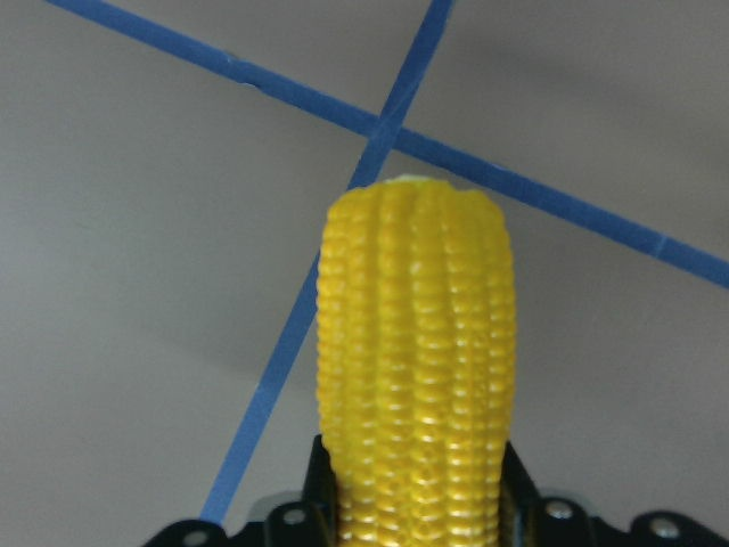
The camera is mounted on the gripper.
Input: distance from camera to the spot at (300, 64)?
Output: approximately 22.0 centimeters
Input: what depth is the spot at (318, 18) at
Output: approximately 22.0 centimeters
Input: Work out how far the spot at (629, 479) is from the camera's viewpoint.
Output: approximately 20.3 centimeters
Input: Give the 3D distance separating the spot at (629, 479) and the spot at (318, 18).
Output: approximately 22.3 centimeters
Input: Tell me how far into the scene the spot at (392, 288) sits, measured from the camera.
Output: approximately 12.9 centimeters
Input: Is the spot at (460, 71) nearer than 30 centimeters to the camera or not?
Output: yes
